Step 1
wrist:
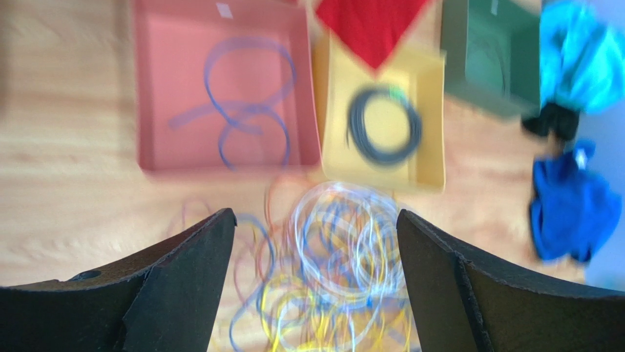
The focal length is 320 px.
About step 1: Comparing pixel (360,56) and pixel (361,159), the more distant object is pixel (361,159).
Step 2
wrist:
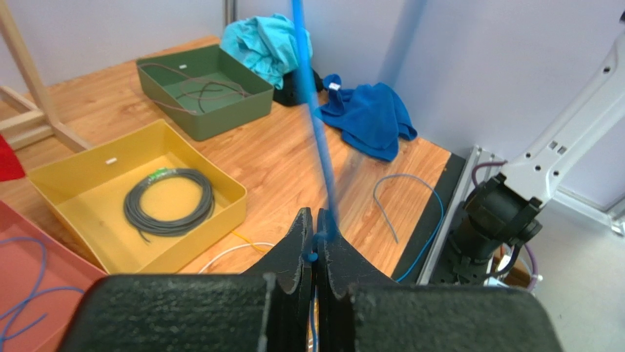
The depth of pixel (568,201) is 64 centimeters.
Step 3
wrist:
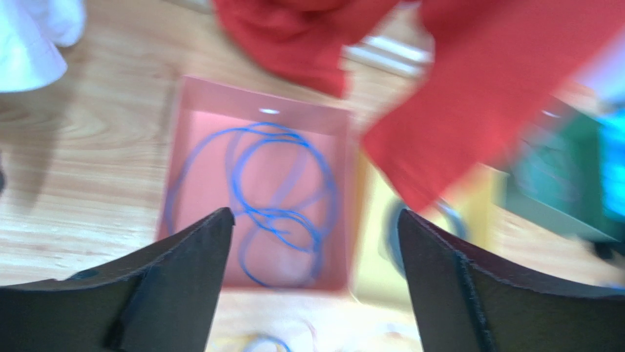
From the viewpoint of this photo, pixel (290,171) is 38 centimeters away.
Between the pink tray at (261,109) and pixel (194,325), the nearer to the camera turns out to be pixel (194,325).
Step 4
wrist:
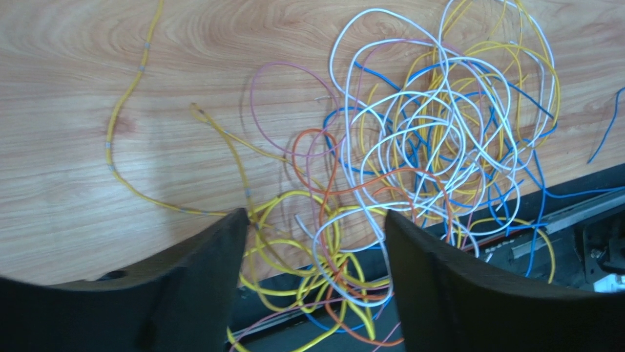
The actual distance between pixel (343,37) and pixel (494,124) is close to 17 centimeters.
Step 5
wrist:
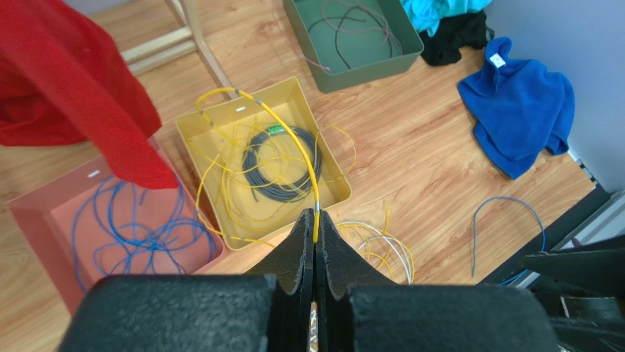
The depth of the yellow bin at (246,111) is 49 centimeters.
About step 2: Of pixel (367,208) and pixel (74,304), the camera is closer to pixel (74,304).
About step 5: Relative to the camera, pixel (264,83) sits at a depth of 53 centimeters.
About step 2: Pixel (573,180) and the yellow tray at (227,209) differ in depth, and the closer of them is the yellow tray at (227,209).
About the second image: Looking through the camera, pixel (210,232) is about 40 centimeters away.
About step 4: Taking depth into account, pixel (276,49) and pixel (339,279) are 17 centimeters apart.
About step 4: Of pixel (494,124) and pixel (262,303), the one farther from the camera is pixel (494,124).
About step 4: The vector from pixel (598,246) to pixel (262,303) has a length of 38 centimeters.
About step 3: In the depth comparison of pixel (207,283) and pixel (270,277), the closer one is pixel (207,283).
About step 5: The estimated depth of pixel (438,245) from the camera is 50 centimeters.
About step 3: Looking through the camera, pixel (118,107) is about 34 centimeters away.
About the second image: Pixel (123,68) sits 68 centimeters from the camera.
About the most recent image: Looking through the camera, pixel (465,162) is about 55 centimeters away.
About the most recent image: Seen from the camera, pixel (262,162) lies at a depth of 49 centimeters.
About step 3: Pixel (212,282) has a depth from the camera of 12 centimeters.
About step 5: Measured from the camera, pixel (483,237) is 51 centimeters away.
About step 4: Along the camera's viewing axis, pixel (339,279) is 23 centimeters out.
